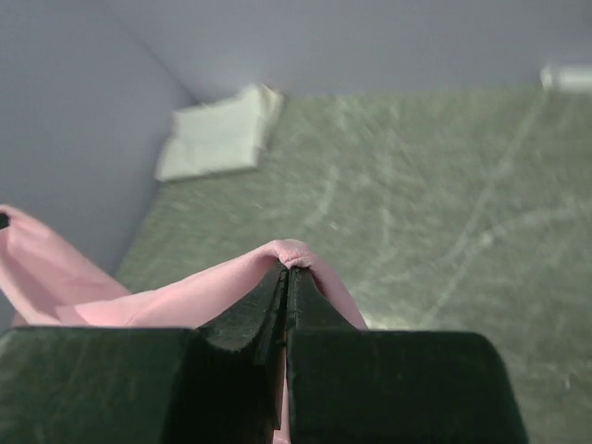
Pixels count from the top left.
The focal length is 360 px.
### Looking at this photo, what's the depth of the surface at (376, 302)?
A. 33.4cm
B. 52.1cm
B. 52.1cm

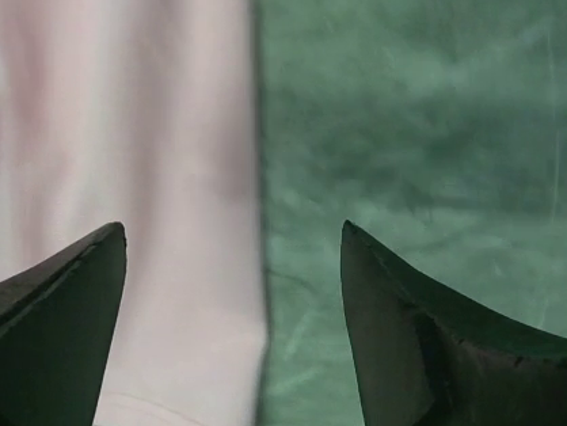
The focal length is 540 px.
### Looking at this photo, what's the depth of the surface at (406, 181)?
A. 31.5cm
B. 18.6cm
B. 18.6cm

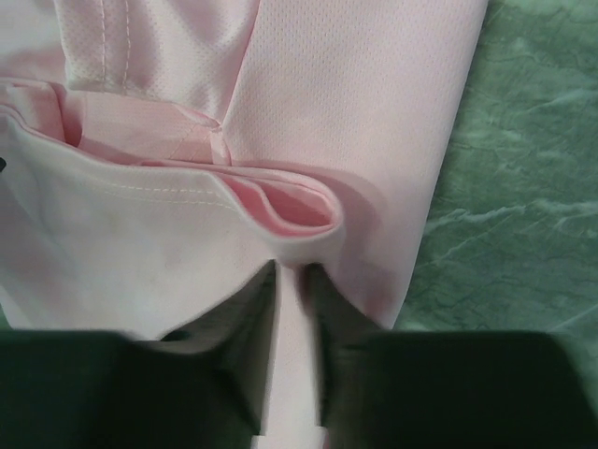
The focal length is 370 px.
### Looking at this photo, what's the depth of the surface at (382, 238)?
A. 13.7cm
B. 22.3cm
A. 13.7cm

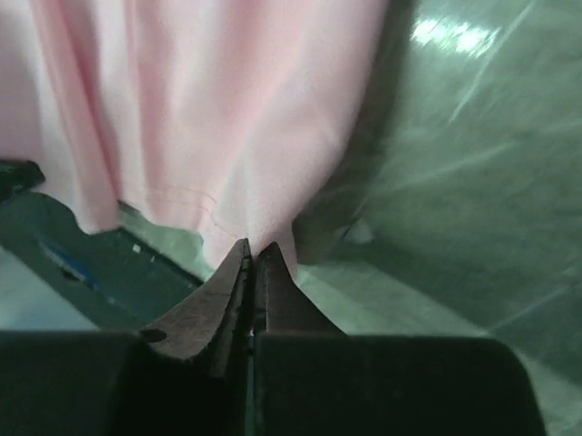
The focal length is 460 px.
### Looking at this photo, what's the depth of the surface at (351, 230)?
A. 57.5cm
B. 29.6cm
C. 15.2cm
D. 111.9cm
C. 15.2cm

